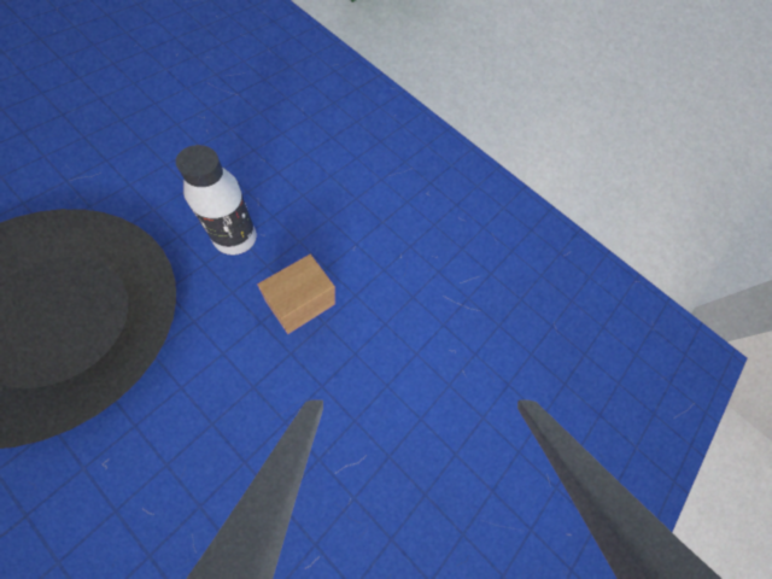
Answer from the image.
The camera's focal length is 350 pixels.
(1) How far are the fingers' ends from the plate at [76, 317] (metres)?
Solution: 0.343 m.
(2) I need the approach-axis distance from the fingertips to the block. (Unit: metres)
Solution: 0.188 m or so.
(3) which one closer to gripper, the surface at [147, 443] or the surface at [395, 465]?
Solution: The surface at [395, 465] is nearest.
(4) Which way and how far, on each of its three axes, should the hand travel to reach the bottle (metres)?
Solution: 0.148 m to the left, 0.067 m up and 0.189 m forward, gripper frame.
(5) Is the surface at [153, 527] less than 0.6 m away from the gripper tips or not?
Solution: Yes.
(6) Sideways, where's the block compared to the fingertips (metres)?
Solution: Close to 0.087 m to the left.
